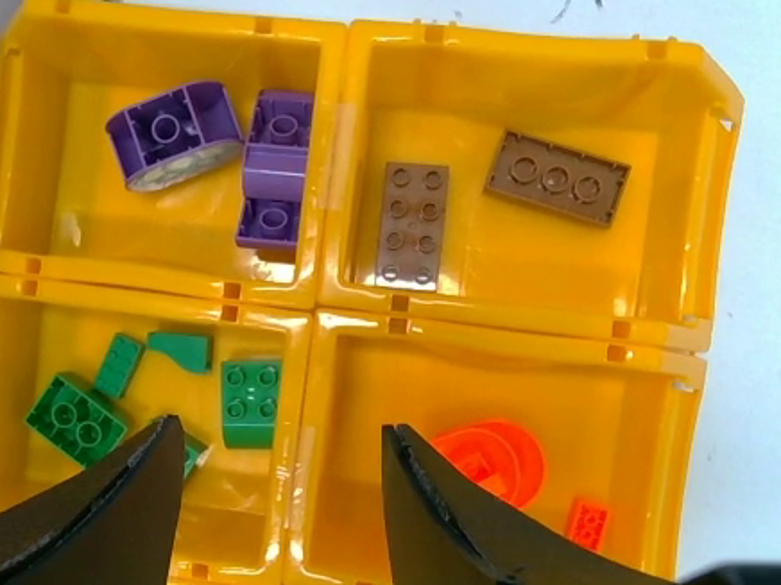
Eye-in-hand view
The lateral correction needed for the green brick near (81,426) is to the left.
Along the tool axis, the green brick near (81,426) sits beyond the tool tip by 11.6 cm.
